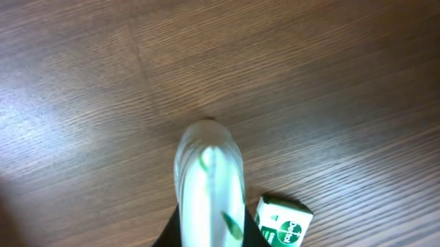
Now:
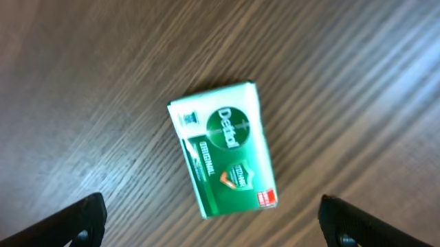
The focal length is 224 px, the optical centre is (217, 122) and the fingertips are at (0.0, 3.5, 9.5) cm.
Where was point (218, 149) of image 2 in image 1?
[278, 240]
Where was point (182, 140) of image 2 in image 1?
[261, 226]
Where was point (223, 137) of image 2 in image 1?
[284, 235]
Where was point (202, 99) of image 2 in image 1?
[286, 211]
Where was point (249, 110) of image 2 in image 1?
[304, 229]
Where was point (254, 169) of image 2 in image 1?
out of view
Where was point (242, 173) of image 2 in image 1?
out of view
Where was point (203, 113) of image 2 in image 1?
[283, 219]
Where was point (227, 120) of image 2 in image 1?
[292, 228]
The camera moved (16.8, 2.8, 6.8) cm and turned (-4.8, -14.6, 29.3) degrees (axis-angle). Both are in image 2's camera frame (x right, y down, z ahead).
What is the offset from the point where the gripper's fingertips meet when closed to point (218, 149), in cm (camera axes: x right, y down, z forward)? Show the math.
Same point in image 1: (278, 240)
Lens distortion: small
Corrected for the turn = (278, 240) rotated by (4.8, 14.6, -29.3) degrees = (393, 168)
Disparity in x = 393 - 218 = 175 px
Pixels from centre = 393 - 217 = 176 px
Depth = (focal length * move right - pixels from centre * move ahead) / disparity = (224 * 16.8 - 176 * 6.8) / 175 = (3763.2 - 1196.8) / 175 = 2566.4 / 175 = 14.7 cm
Right of the camera = (x - centre x) * depth / focal length = (218 - 217) * 14.7 / 224 = 0.1 cm
Down from the camera = (y - centre y) * depth / focal length = (149 - 122) * 14.7 / 224 = 1.8 cm
Offset = (right, down, depth) - fingertips = (0.1, 1.8, 14.7) - (0.0, 3.5, 9.5) = (0.1, -1.7, 5.2) cm
If I closed now, would that point be between the fingertips? no
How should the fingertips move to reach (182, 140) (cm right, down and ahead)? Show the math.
Same point in image 1: (261, 226)
Lens distortion: small
Corrected for the turn = (261, 226) rotated by (4.8, 14.6, -29.3) degrees = (366, 163)
Disparity in x = 366 - 182 = 184 px
Pixels from centre = 366 - 217 = 149 px
Depth = (focal length * move right - pixels from centre * move ahead) / disparity = (224 * 16.8 - 149 * 6.8) / 184 = (3763.2 - 1013.2) / 184 = 2750 / 184 = 14.9 cm
Right of the camera = (x - centre x) * depth / focal length = (182 - 217) * 14.9 / 224 = -2.3 cm
Down from the camera = (y - centre y) * depth / focal length = (140 - 122) * 14.9 / 224 = 1.2 cm
Offset = (right, down, depth) - fingertips = (-2.3, 1.2, 14.9) - (0.0, 3.5, 9.5) = (-2.3, -2.3, 5.4) cm
If I closed now, would that point be between the fingertips? no
